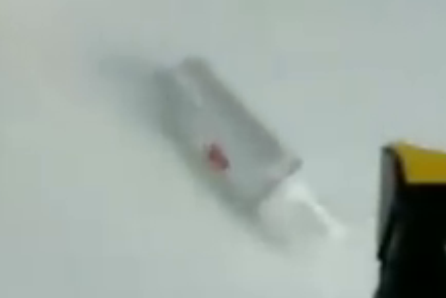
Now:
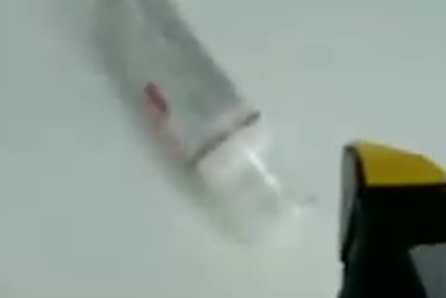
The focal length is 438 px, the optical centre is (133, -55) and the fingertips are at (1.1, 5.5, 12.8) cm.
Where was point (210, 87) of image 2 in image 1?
[262, 144]
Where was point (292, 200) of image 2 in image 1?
[337, 221]
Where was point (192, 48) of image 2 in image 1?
[242, 114]
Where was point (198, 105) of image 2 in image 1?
[255, 159]
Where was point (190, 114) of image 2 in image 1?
[247, 167]
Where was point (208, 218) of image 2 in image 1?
[272, 251]
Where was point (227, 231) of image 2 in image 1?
[287, 257]
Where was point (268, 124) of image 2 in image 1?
[311, 165]
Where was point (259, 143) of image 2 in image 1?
[306, 182]
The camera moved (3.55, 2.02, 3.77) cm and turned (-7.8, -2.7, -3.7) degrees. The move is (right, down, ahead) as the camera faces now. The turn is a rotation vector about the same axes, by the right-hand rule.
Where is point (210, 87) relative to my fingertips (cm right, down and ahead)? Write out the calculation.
Match in image 1: (262, 144)
Lens distortion: too large to triangulate
Estimated depth ≈ 15.7 cm
Right of the camera ≈ 2.9 cm
Down from the camera ≈ 5.4 cm
Offset = (right, down, depth) − fingertips = (2.9, 5.4, 15.7) − (1.1, 5.5, 12.8) = (1.8, -0.1, 2.9) cm
Between the fingers? no
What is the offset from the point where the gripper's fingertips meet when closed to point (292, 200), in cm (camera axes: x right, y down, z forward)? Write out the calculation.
Match in image 1: (337, 221)
Lens distortion: too large to triangulate
Estimated depth ≈ 14.1 cm
Right of the camera ≈ 6.2 cm
Down from the camera ≈ 9.9 cm
Offset = (right, down, depth) − fingertips = (6.2, 9.9, 14.1) − (1.1, 5.5, 12.8) = (5.1, 4.4, 1.3) cm
Between the fingers? no
